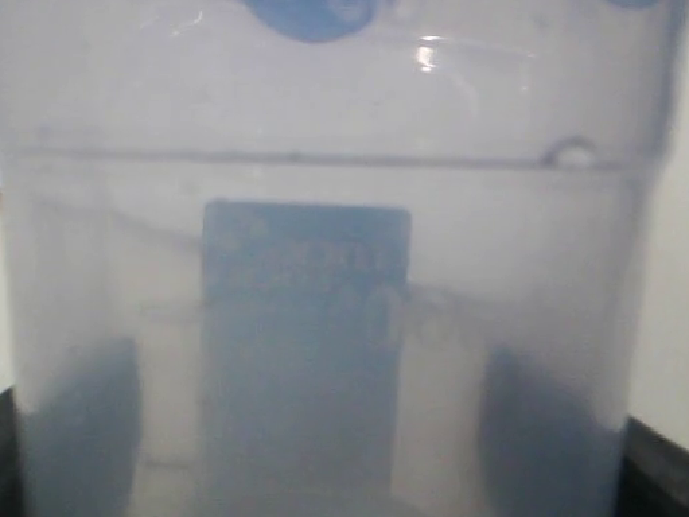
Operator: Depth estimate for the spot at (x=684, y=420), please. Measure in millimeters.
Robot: about 201 mm
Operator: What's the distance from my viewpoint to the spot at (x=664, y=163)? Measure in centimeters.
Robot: about 29.9 cm
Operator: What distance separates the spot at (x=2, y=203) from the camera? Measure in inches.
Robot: about 10.1 in
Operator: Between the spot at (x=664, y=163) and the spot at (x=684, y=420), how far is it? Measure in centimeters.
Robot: about 13.9 cm
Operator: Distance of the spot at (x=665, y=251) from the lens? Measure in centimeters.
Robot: about 25.6 cm
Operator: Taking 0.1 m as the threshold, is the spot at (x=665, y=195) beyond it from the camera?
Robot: yes
